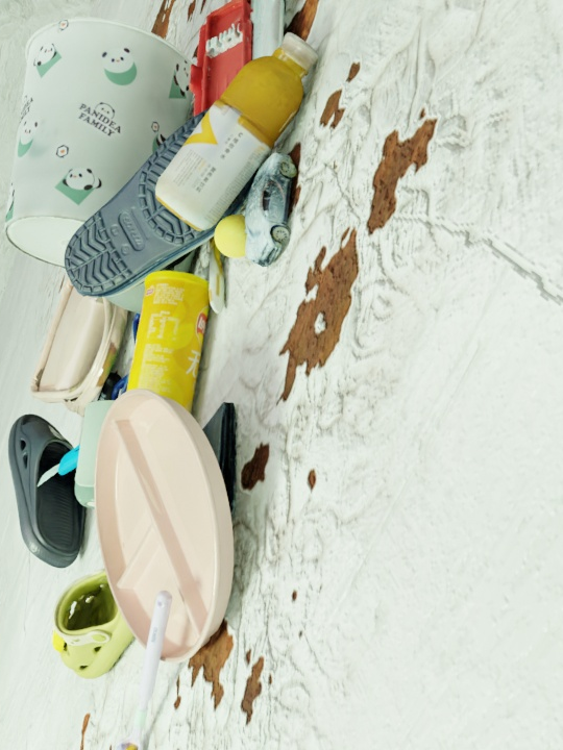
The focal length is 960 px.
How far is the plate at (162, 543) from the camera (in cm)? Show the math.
Opposite edges: (142, 389), (185, 660)
True size across the line of sight ≈ 23.2 cm
Size in the image = sqrt((185 - 142)^2 + (660 - 389)^2) = 274 px
Depth = focal length * true size / size in the image = 960 * 23.2 / 274 = 81.3 cm
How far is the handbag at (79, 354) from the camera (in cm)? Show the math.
Opposite edges: (97, 298), (59, 403)
True size across the line of sight ≈ 14.7 cm
Size in the image = sqrt((97 - 59)^2 + (403 - 298)^2) = 112 px
Depth = focal length * true size / size in the image = 960 * 14.7 / 112 = 126.0 cm
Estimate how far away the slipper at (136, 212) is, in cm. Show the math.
Opposite edges: (208, 114), (64, 261)
True size across the line of sight ≈ 21.3 cm
Size in the image = sqrt((208 - 64)^2 + (261 - 114)^2) = 206 px
Depth = focal length * true size / size in the image = 960 * 21.3 / 206 = 99.3 cm
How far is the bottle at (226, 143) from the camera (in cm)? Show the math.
Opposite edges: (304, 42), (176, 216)
True size across the line of sight ≈ 19.8 cm
Size in the image = sqrt((304 - 176)^2 + (216 - 42)^2) = 216 px
Depth = focal length * true size / size in the image = 960 * 19.8 / 216 = 88.0 cm
